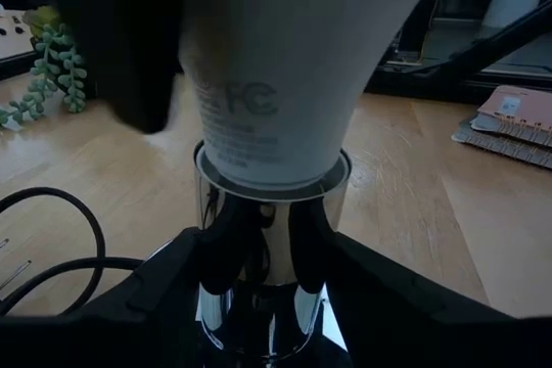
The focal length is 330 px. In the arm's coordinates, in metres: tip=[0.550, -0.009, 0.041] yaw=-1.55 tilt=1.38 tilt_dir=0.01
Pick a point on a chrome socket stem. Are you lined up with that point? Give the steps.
Chrome socket stem: at (261, 295)
Where the gripper would land if lowered vertically: (250, 325)
Offset right in the picture ≈ -0.001 m
Offset up in the picture ≈ -0.021 m (as if seen from straight overhead; perspective puts the point's pixel above the landing spot)
Picture right, in the arm's axes = (cos(yaw), sin(yaw)) = (cos(-1.55), sin(-1.55)) = (0.021, -1.000)
Picture up, in the arm's axes = (-sin(yaw), cos(yaw)) = (1.000, 0.021)
Move = offset right * picture right + offset up * picture up = -0.001 * (0.021, -1.000) + (-0.021) * (1.000, 0.021) = (-0.021, 0.001) m
New position = tip + move = (0.550, -0.009) + (-0.021, 0.001) = (0.529, -0.008) m
Length of the move = sqrt((-0.021)^2 + 0.001^2) = 0.021 m
Lined up (within 0.02 m)? 0.021 >= 0.02, so no
